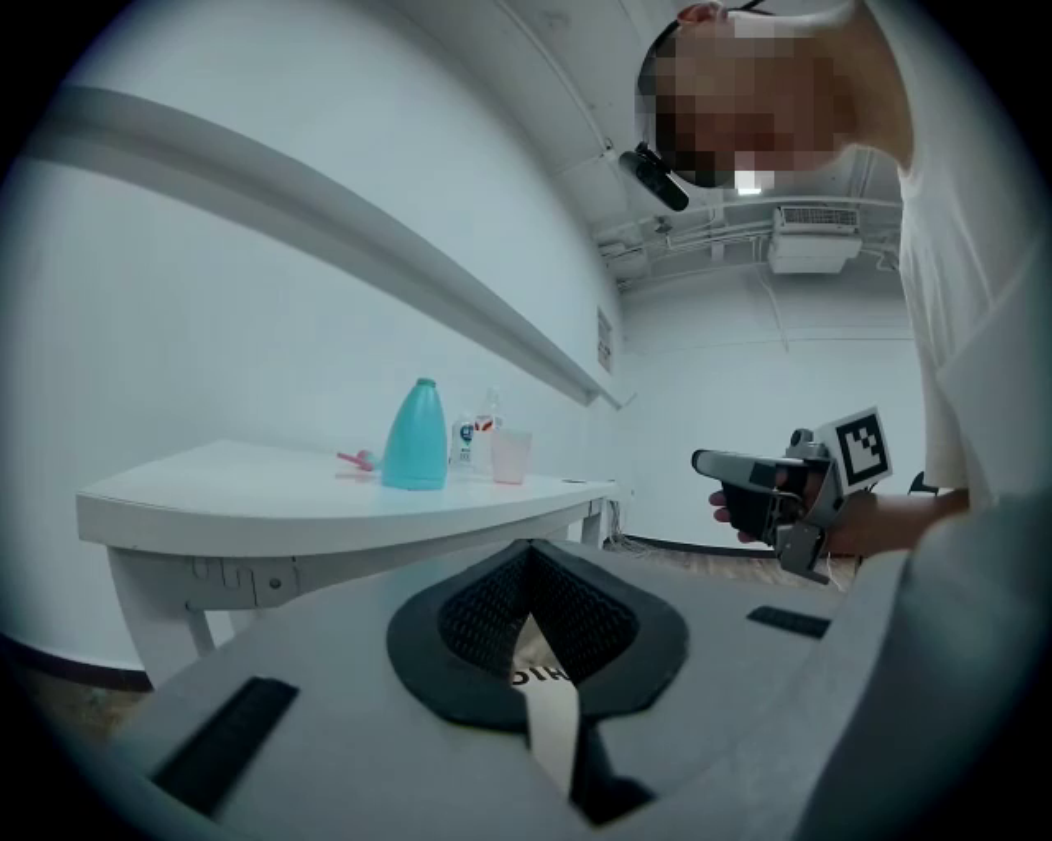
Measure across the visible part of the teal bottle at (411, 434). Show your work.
Real size: about 7.1 cm
Endpoints: (388, 434), (446, 434)
Apparent size = 446 - 388 = 58 px
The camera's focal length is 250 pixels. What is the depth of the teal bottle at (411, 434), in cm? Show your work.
Distance from the camera = focal length * real size / apparent size = 250 * 7.1 / 58 = 30.6 cm
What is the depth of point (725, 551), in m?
1.88
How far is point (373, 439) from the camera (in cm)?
74.0
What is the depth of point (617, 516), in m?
2.38
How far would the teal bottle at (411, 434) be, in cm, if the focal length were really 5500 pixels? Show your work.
Distance from the camera = focal length * real size / apparent size = 5500 * 7.1 / 58 = 673.3 cm
